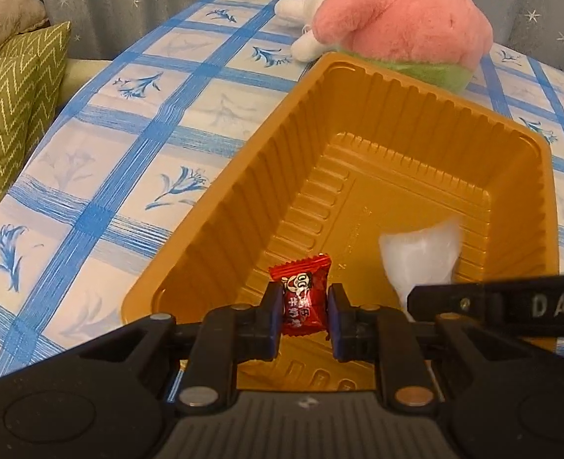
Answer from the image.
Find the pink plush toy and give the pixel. (410, 12)
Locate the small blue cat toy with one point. No small blue cat toy in this image.
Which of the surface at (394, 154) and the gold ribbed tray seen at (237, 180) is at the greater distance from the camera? The surface at (394, 154).
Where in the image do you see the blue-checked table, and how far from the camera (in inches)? (130, 165), 11.7 in
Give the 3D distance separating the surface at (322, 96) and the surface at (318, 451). 10.8 in.
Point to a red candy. (300, 295)
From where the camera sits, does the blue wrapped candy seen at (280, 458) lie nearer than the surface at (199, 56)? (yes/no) Not in this picture.
